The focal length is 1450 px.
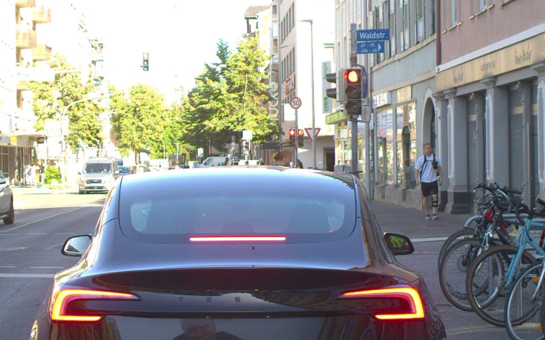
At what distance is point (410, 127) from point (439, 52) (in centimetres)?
710

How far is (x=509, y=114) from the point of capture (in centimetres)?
3246

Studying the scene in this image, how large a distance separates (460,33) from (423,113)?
25.2 feet

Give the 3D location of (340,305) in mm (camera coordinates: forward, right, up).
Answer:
(5544, 261, -514)

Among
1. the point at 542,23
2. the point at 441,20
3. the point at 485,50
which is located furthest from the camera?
the point at 441,20

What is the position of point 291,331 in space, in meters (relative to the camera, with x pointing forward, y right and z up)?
(5.73, 0.08, -0.63)

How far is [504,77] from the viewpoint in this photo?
32282 millimetres

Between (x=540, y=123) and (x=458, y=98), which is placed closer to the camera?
(x=540, y=123)

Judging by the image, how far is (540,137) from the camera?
30249 millimetres

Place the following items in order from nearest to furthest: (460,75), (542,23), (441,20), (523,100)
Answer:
(542,23)
(523,100)
(460,75)
(441,20)

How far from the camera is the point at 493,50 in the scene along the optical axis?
33.5 meters

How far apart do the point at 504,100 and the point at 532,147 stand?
47.6 inches

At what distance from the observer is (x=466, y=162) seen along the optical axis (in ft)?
123

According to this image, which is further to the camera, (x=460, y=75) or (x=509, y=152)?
(x=460, y=75)

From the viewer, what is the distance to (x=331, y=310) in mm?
5578

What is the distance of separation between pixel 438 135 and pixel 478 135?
5.77 meters

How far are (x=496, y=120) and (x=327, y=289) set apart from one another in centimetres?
2983

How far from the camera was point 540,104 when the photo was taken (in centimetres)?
3028

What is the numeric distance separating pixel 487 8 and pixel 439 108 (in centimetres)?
777

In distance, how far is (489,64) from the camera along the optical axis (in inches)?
1343

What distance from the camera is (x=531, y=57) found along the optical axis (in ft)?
97.8

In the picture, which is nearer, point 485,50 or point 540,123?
point 540,123

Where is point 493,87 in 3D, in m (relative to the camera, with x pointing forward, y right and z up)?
(34.04, 5.16, 1.92)
